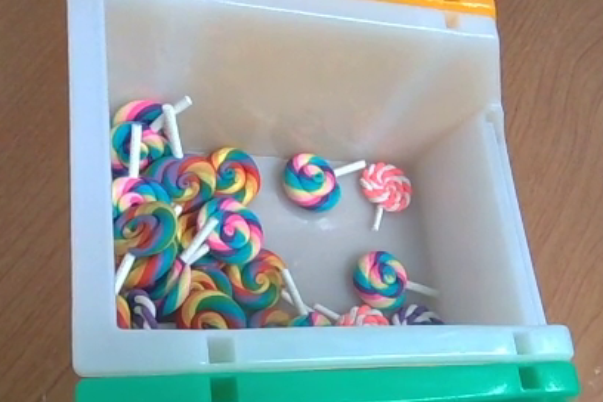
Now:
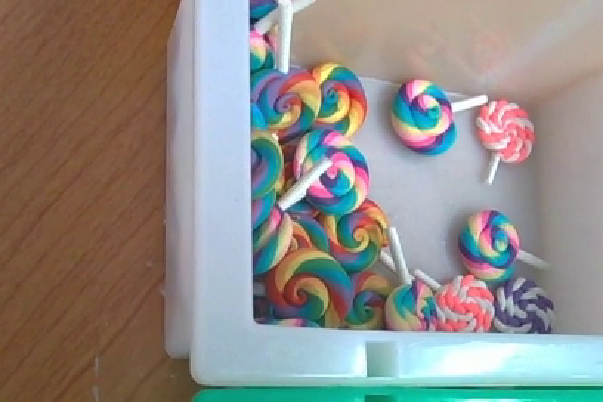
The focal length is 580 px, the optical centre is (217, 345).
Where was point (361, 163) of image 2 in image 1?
[254, 221]
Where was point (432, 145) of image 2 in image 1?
[319, 203]
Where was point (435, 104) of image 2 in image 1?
[318, 171]
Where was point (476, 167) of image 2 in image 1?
[364, 218]
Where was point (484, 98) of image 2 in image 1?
[362, 163]
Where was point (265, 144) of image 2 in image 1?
[162, 211]
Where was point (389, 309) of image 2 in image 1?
hidden
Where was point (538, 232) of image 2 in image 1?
[427, 267]
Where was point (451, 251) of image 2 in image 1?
[347, 288]
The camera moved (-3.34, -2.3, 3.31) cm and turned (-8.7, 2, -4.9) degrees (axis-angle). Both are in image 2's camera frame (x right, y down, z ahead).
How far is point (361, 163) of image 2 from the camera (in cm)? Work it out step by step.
Match in image 1: (254, 221)
Lens distortion: small
With the camera's turn undone = (254, 221) rotated by (8.7, -2, 4.9) degrees = (250, 128)
Parallax in x = 250 - 361 = -111 px
Pixels from centre = 250 - 217 = 33 px
Depth = (focal length · move right - pixels from centre · move ahead) / parallax = (580 · (-3.34) - 33 · 3.31) / (-111) = (-1937.2 - 109.23) / (-111) = -2046.43 / (-111) = 18.4 cm
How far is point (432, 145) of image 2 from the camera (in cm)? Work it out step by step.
Match in image 1: (319, 203)
Lens distortion: small
With the camera's turn undone = (319, 203) rotated by (8.7, -2, 4.9) degrees = (319, 116)
Parallax in x = 319 - 432 = -113 px
Pixels from centre = 319 - 217 = 102 px
Depth = (focal length · move right - pixels from centre · move ahead) / parallax = (580 · (-3.34) - 102 · 3.31) / (-113) = (-1937.2 - 337.62) / (-113) = -2274.82 / (-113) = 20.1 cm
